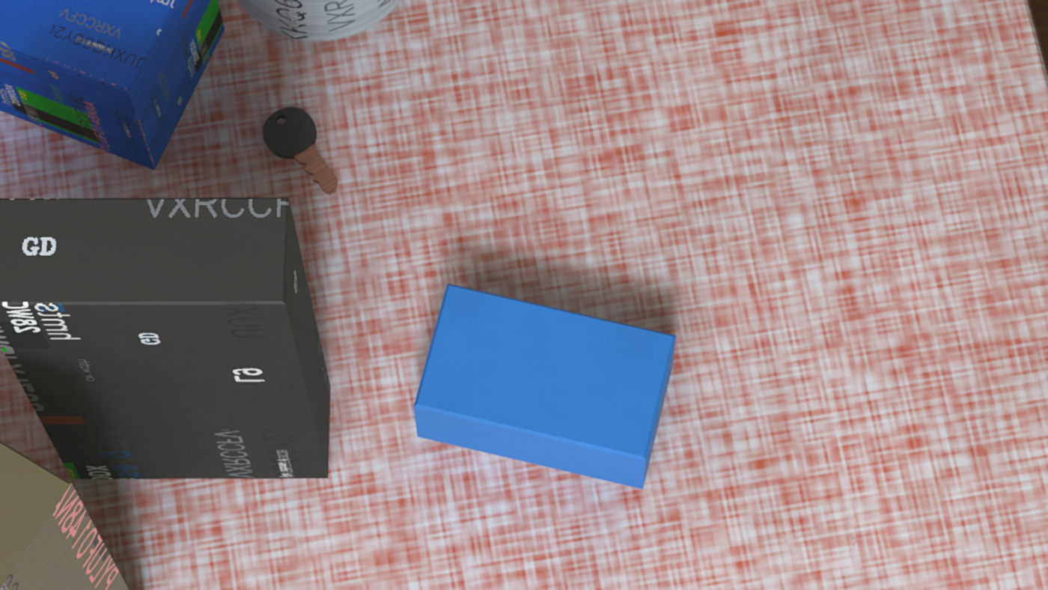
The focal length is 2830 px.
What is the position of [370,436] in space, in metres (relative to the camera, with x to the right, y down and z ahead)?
(-0.057, 0.053, 1.057)

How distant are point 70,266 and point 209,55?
242 mm

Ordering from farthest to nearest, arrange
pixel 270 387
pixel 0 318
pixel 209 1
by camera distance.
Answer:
pixel 209 1
pixel 270 387
pixel 0 318

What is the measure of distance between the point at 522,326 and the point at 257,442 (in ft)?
0.346

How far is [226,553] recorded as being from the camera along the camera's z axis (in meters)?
1.042

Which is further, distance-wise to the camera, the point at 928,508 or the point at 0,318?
the point at 928,508

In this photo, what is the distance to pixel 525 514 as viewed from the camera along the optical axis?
1.046 metres

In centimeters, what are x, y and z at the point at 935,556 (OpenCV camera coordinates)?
(15.1, 9.6, 103.9)

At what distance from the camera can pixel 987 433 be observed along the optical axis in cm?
105.6

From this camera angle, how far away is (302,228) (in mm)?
1087

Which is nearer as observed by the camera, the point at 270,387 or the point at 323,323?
the point at 270,387

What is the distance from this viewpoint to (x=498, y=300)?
103.7 cm

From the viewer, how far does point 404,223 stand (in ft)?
3.569

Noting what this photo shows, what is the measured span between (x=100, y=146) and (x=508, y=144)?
0.518ft

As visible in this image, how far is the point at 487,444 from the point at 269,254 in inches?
7.27

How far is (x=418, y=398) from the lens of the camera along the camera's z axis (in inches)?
40.30

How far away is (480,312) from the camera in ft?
3.396
